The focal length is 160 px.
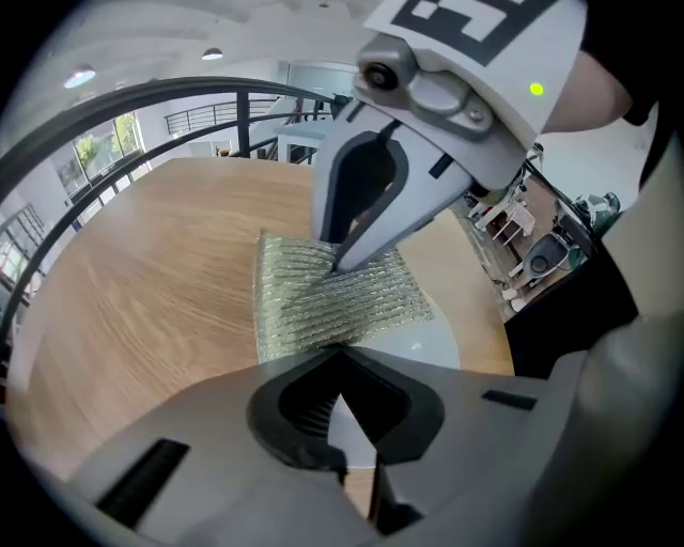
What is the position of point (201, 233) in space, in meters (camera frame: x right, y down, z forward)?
(-0.165, -0.046, 0.151)

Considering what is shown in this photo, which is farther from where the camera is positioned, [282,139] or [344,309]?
[282,139]

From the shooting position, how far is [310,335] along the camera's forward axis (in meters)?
0.088

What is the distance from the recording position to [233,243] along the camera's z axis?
0.152 m

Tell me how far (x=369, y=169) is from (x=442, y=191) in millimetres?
57

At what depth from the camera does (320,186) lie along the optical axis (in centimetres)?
10.2

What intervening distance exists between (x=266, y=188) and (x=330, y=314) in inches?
9.24

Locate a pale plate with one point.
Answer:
(434, 340)

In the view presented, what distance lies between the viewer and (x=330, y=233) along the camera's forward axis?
0.111m

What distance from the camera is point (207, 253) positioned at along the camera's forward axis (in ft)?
0.452

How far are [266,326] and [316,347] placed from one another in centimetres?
3.6

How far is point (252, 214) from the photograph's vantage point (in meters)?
0.184

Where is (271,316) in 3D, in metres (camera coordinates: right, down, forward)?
(-0.039, 0.025, 0.084)

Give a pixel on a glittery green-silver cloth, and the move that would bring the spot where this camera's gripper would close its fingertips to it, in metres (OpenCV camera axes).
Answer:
[330,299], offset (-0.015, -0.037, -0.013)

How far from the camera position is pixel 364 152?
86 millimetres

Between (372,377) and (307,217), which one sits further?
(307,217)

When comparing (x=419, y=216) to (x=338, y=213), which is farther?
(x=338, y=213)

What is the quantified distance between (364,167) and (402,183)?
0.126 feet

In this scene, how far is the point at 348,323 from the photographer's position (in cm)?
9.6
